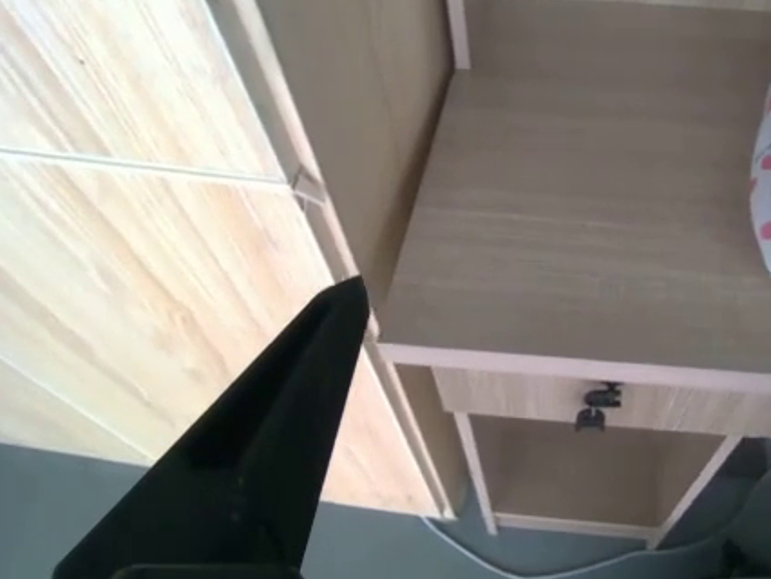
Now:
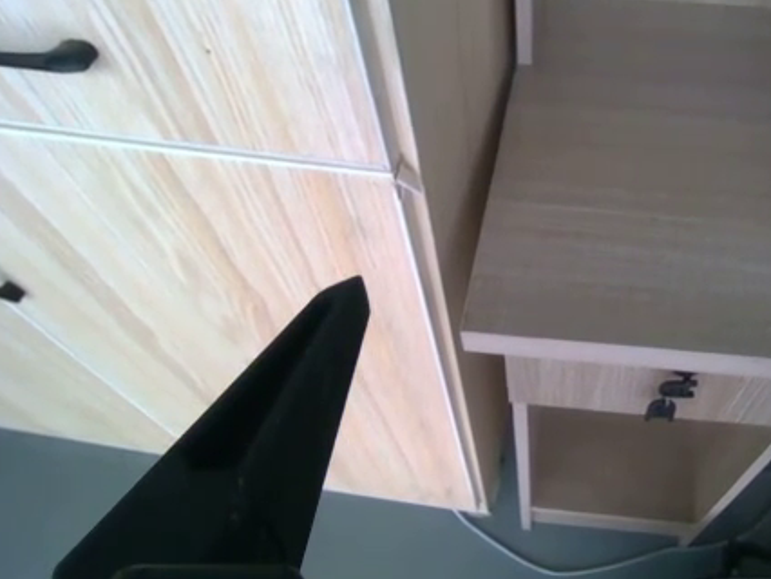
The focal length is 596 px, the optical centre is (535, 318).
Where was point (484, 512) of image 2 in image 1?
[450, 518]
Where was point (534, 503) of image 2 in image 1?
[496, 509]
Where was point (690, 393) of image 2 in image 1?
[616, 403]
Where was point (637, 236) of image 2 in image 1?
[563, 243]
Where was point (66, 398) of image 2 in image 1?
[19, 408]
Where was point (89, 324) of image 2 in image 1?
[23, 335]
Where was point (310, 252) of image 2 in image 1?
[225, 263]
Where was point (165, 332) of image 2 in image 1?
[100, 342]
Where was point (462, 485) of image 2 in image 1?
[421, 491]
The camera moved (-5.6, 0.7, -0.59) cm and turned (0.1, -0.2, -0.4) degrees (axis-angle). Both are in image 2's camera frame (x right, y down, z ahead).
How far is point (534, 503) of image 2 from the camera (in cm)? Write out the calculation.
Same point in image 1: (496, 509)
Lens distortion: small
Corrected for the turn = (496, 509) rotated by (-0.1, 0.2, 0.4) degrees = (497, 510)
Disparity in x = 497 - 534 = -37 px
Pixels from centre = 497 - 535 = -38 px
Depth = (focal length · move right - pixels from centre · move ahead) / disparity = (596 · (-5.6) - (-38) · (-0.59)) / (-37) = (-3337.6 - 22.42) / (-37) = -3360.02 / (-37) = 90.8 cm
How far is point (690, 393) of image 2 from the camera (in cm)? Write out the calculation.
Same point in image 1: (616, 403)
Lens distortion: small
Corrected for the turn = (616, 403) rotated by (-0.1, 0.2, 0.4) degrees = (618, 405)
Disparity in x = 618 - 690 = -72 px
Pixels from centre = 618 - 535 = 83 px
Depth = (focal length · move right - pixels from centre · move ahead) / disparity = (596 · (-5.6) - 83 · (-0.59)) / (-72) = (-3337.6 - (-48.97)) / (-72) = -3288.63 / (-72) = 45.7 cm
